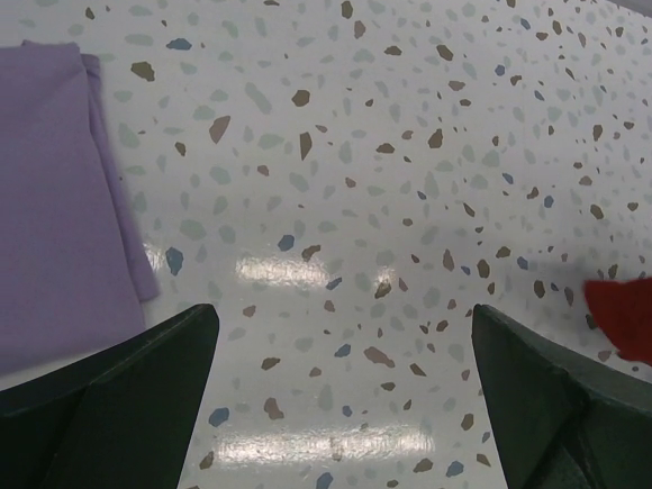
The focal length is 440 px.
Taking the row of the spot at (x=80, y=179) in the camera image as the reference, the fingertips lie below it.
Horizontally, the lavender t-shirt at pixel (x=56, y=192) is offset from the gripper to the left.
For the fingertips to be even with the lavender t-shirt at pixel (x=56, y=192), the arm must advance 143 millimeters.
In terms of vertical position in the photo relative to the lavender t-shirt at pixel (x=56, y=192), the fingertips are further down.
